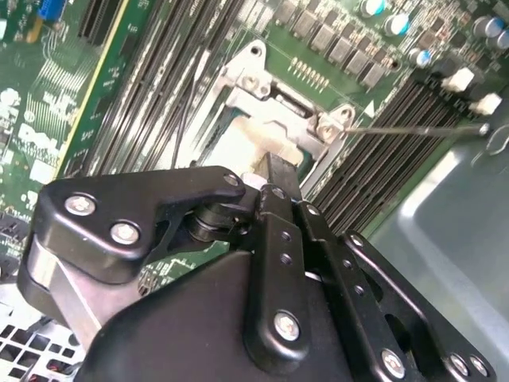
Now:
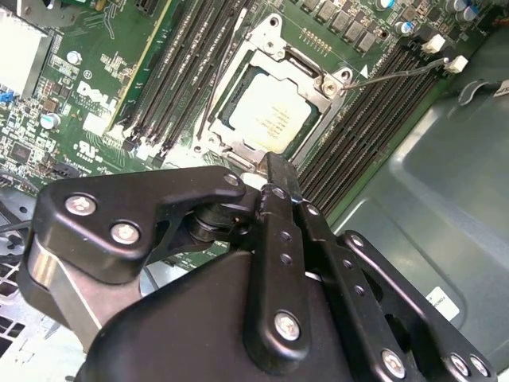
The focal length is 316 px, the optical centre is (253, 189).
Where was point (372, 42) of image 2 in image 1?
[380, 76]
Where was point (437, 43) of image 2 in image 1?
[463, 80]
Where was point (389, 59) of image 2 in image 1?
[401, 95]
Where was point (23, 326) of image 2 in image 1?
out of view
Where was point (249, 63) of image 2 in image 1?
[225, 103]
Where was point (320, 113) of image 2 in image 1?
[315, 160]
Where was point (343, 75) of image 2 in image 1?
[343, 113]
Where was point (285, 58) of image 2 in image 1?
[271, 95]
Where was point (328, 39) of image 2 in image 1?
[324, 71]
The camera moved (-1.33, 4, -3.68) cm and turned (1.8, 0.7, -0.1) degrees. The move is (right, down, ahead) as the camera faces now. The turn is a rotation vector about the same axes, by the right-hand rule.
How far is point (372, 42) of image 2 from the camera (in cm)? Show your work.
Match in image 1: (380, 76)
Lens distortion: small
Corrected for the turn = (380, 76) rotated by (-1.8, -0.7, 0.1) degrees = (374, 88)
Disparity in y = 88 − 42 = 46 px
Pixels from centre = 88 − 189 = -101 px
Depth = (focal length × move down − pixels from centre × move ahead) / disparity = (316 × 4 − (-101) × (-3.68)) / 46 = (1264 − 371.68) / 46 = 892.32 / 46 = 19.4 cm
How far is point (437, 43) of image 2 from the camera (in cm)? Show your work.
Match in image 1: (463, 80)
Lens distortion: small
Corrected for the turn = (463, 80) rotated by (-1.8, -0.7, 0.1) degrees = (456, 92)
Disparity in y = 92 − 43 = 49 px
Pixels from centre = 92 − 189 = -97 px
Depth = (focal length × move down − pixels from centre × move ahead) / disparity = (316 × 4 − (-97) × (-3.68)) / 49 = (1264 − 356.96) / 49 = 907.04 / 49 = 18.5 cm
